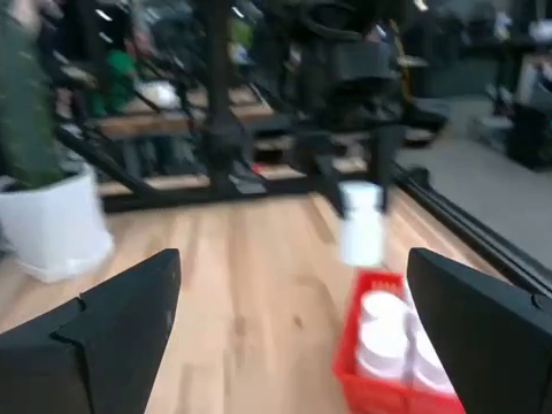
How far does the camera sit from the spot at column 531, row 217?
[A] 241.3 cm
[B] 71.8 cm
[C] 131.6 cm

[A] 241.3 cm

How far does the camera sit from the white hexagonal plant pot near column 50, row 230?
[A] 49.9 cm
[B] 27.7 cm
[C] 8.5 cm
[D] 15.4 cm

[A] 49.9 cm

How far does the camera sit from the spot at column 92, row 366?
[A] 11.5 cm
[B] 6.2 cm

[B] 6.2 cm

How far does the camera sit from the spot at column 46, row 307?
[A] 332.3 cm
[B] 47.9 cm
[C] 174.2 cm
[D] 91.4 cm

[B] 47.9 cm

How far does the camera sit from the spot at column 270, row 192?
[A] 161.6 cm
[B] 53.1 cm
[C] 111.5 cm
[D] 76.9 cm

[D] 76.9 cm

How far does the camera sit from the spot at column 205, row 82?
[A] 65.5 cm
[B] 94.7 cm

[A] 65.5 cm

